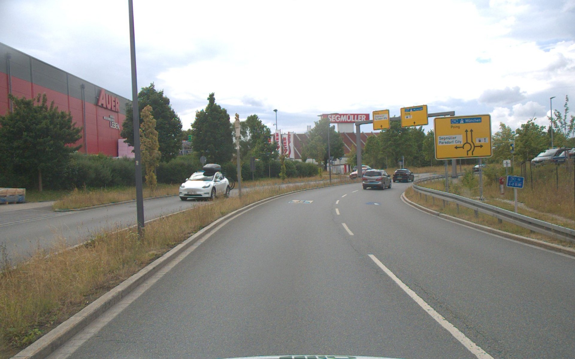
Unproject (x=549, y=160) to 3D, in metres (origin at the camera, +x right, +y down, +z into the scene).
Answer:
(19.91, -1.19, 37.38)

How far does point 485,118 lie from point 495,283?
18262 millimetres

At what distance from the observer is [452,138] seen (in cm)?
2379

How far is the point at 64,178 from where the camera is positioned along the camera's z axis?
34.2 m

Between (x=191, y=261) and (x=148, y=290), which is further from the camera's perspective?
(x=191, y=261)

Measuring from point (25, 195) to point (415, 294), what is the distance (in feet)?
98.1

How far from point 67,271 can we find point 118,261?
3.61 feet

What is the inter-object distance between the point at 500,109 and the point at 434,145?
3445 mm

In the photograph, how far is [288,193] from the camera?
32.3 meters

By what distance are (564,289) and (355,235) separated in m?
6.11

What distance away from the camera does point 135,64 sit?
35.7 ft

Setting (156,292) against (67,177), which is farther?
(67,177)

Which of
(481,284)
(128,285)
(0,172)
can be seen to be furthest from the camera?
(0,172)

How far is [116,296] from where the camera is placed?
5.60 m

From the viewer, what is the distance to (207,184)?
90.7 feet

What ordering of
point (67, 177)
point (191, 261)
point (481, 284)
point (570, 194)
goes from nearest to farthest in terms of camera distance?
1. point (481, 284)
2. point (191, 261)
3. point (570, 194)
4. point (67, 177)

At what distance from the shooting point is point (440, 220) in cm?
1664

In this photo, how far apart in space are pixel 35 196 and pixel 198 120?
27.8 meters

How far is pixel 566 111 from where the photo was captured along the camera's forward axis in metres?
29.6

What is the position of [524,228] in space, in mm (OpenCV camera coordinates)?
(6227, 1315, 12965)

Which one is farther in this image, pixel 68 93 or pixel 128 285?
pixel 68 93

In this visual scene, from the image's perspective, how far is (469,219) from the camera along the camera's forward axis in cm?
1569

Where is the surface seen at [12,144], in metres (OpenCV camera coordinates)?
(-17.76, -1.94, 30.65)
